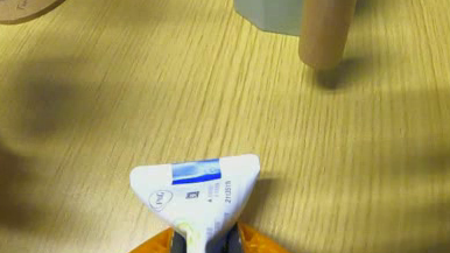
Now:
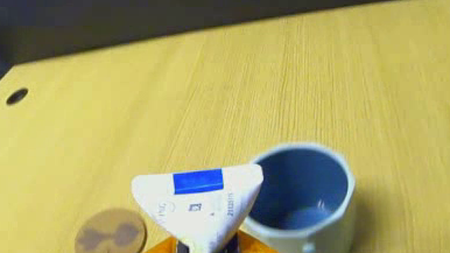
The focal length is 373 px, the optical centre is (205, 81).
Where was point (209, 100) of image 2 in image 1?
out of view
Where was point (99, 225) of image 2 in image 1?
out of view
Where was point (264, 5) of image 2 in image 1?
out of view
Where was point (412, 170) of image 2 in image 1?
out of view
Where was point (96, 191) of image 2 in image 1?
out of view
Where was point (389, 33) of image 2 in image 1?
out of view
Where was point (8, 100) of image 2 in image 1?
out of view
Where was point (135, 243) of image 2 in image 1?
out of view
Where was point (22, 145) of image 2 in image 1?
out of view
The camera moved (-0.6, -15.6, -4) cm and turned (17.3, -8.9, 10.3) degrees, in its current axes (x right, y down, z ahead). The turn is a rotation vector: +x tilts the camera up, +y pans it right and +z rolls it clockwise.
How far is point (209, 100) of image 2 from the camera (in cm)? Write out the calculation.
Match in image 1: out of view, so can't triangulate
Estimated depth ≈ 47.8 cm
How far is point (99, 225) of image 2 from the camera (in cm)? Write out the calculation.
Match in image 1: out of view, so can't triangulate
Estimated depth ≈ 35.6 cm
